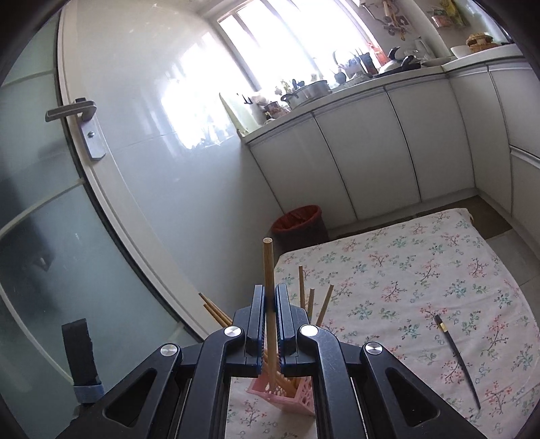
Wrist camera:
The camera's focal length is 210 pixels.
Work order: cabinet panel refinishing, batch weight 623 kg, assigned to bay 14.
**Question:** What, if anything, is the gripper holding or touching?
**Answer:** A thin wooden stick

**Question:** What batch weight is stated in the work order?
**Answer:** 623 kg

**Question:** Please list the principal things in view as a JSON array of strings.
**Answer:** ["gripper fingers", "pink container", "wooden sticks", "thin black stick-like object", "speckled surface", "dark red round container", "white cabinets", "countertop", "metal pot", "large pale panel with a handle"]

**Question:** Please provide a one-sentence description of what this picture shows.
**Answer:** The picture shows a tilted view of a kitchen-like room, in which a gripper with dark blue fingers is positioned over a speckled surface with white cabinets and a cluttered countertop in the background.

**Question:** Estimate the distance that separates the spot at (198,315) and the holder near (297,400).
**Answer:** 30.7 cm

